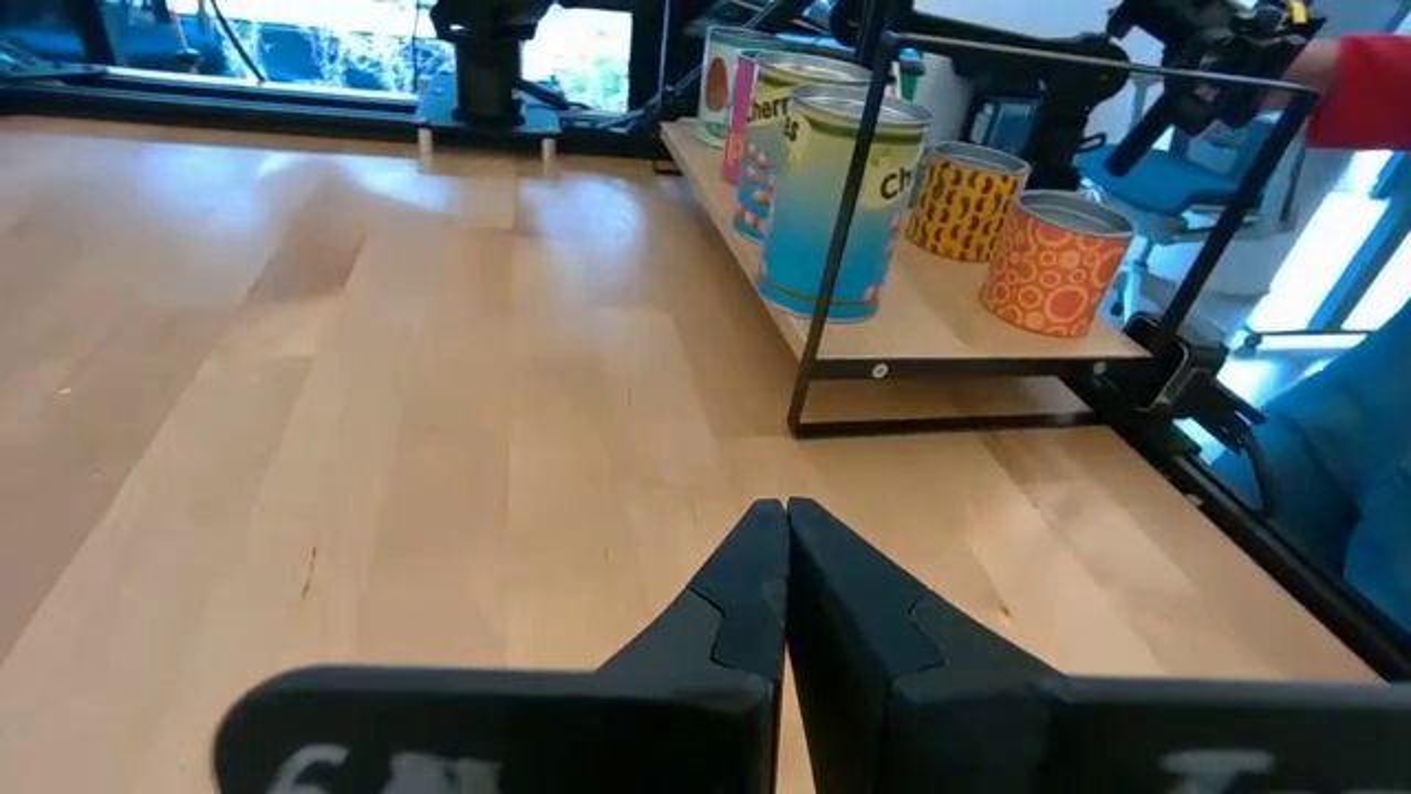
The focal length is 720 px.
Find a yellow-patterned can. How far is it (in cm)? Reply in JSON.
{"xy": [973, 184], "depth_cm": 43.2}
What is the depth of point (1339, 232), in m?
2.365
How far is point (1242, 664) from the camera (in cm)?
27.2
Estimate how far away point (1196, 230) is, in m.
2.111
